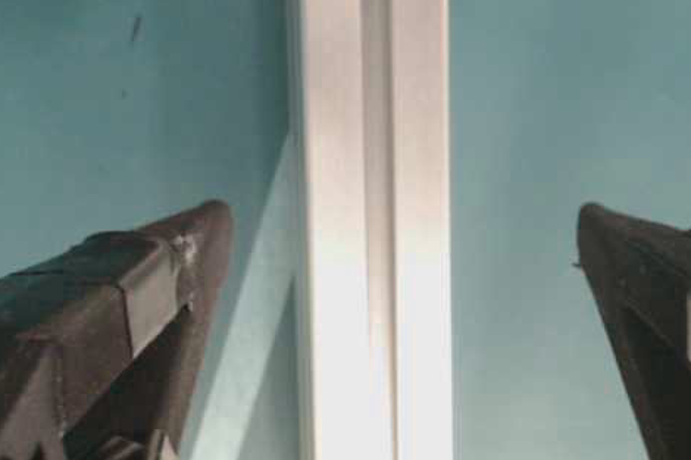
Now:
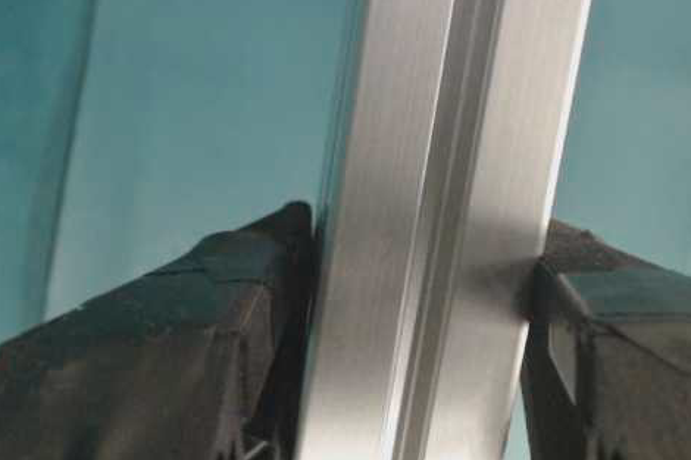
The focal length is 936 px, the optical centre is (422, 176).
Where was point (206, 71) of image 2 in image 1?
out of view
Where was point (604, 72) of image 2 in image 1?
[609, 52]
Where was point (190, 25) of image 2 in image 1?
out of view
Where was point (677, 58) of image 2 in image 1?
out of view
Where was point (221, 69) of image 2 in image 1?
out of view
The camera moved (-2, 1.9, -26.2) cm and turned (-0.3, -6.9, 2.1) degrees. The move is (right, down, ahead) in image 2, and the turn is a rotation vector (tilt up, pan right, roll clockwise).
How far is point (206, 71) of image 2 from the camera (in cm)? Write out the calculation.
Same point in image 1: out of view, so can't triangulate
Estimated depth ~ 47.6 cm
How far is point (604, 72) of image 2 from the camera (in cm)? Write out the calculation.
Same point in image 1: (609, 52)
Lens distortion: small
Corrected for the turn = (609, 52) rotated by (0.3, 6.9, -2.1) degrees = (725, 34)
Parallax in x = 725 - 604 = 121 px
Pixels from centre = 725 - 422 = 303 px
Depth = (focal length * move right - pixels from centre * move ahead) / parallax = (936 * (-2) - 303 * (-26.2)) / 121 = (-1872 - (-7938.6)) / 121 = 6066.6 / 121 = 50.1 cm
